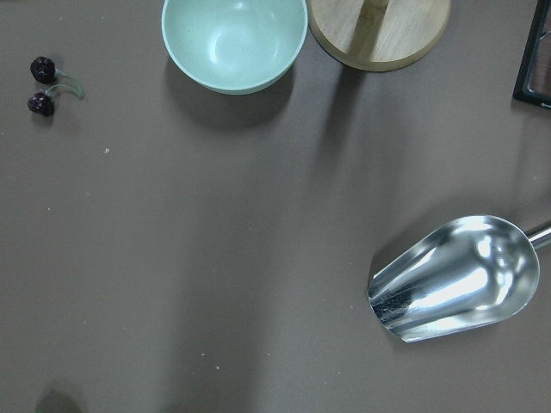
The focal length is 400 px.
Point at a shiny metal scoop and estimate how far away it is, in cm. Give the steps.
Location: (469, 275)
Edges: (449, 222), (475, 327)
Size in pixels = sqrt((475 - 449)^2 + (327 - 222)^2) = 108 px
True size: about 9.9 cm
Depth = focal length * true size / size in pixels = 400 * 9.9 / 108 = 36.7 cm
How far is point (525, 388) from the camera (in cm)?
38.0
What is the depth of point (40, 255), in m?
0.405
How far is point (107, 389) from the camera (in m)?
0.391
